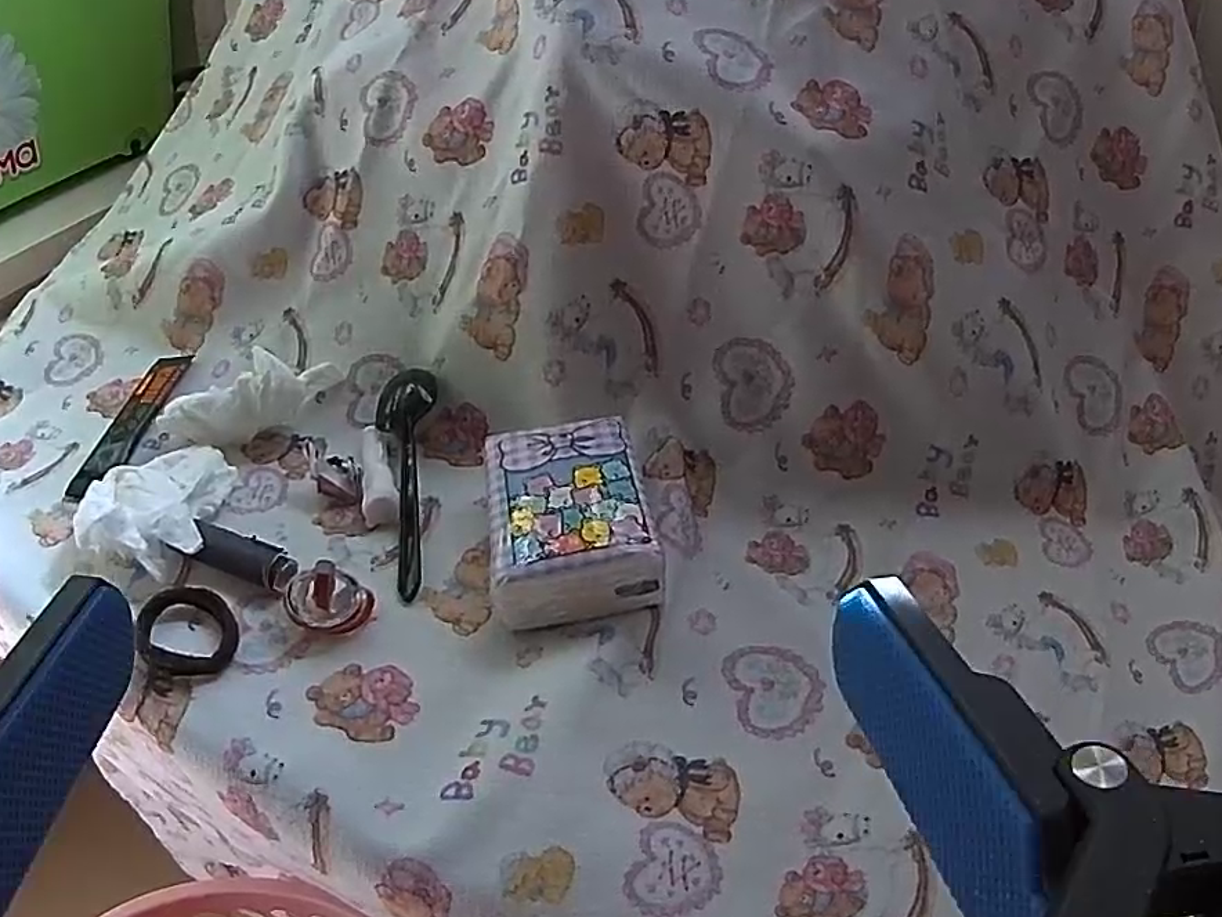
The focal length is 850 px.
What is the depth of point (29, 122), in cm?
52.8
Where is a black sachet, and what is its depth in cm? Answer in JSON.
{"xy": [129, 432], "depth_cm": 34.9}
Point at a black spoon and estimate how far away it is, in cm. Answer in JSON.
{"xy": [412, 473], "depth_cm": 32.1}
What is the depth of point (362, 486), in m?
0.324
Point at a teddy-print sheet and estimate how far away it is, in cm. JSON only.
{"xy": [765, 183], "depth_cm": 30.5}
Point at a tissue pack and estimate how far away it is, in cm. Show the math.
Location: (571, 522)
Endpoints: (489, 536), (648, 511)
Span in pixels = sqrt((648 - 489)**2 + (536 - 511)**2) = 161 px
Real span ~ 5.1 cm
Depth = focal length * real span / span in pixels = 850 * 5.1 / 161 = 26.9 cm
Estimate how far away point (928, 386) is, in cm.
29.6
